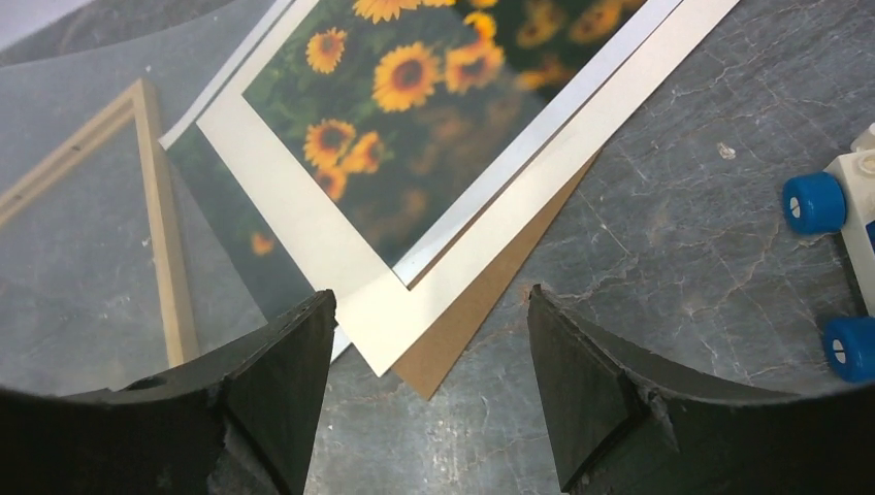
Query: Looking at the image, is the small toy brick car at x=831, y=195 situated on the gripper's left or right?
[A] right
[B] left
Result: A
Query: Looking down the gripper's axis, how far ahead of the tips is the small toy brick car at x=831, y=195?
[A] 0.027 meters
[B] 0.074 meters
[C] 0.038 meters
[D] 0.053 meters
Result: D
